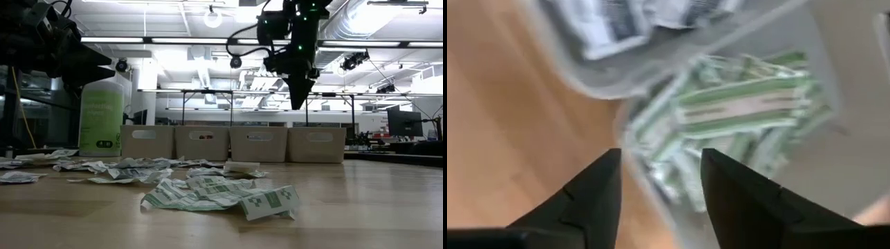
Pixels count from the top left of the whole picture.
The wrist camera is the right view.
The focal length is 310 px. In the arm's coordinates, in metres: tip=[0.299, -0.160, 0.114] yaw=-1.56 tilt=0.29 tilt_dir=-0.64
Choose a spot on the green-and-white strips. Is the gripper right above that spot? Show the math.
Green-and-white strips: pixel (736, 116)
Going straight down, the gripper lands at: (621, 113)
Error right in the picture: about 0.080 m
Error up in the picture: about -0.002 m
Picture right, in the arm's axes = (cos(yaw), sin(yaw)) = (cos(-1.56), sin(-1.56)) = (0.011, -1.000)
Picture up, in the arm's axes = (-sin(yaw), cos(yaw)) = (1.000, 0.011)
Move = error right * picture right + error up * picture up = 0.080 * (0.011, -1.000) + (-0.002) * (1.000, 0.011) = (-0.001, -0.080) m
New position = tip + move = (0.299, -0.160) + (-0.001, -0.080) = (0.298, -0.240) m
Distance to move = sqrt((-0.001)^2 + (-0.080)^2) = 0.080 m
Lined up (within 0.02 m)? 0.080 >= 0.02, so no
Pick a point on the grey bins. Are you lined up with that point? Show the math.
Grey bins: pixel (859, 50)
Going straight down, the gripper lands at: (621, 113)
Error right in the picture: about 0.171 m
Error up in the picture: about 0.045 m
Picture right, in the arm's axes = (cos(yaw), sin(yaw)) = (cos(-1.56), sin(-1.56)) = (0.011, -1.000)
Picture up, in the arm's axes = (-sin(yaw), cos(yaw)) = (1.000, 0.011)
Move = error right * picture right + error up * picture up = 0.171 * (0.011, -1.000) + 0.045 * (1.000, 0.011) = (0.047, -0.171) m
New position = tip + move = (0.299, -0.160) + (0.047, -0.171) = (0.346, -0.331) m
Distance to move = sqrt(0.047^2 + (-0.171)^2) = 0.177 m
Lined up (within 0.02 m)? 0.177 >= 0.02, so no
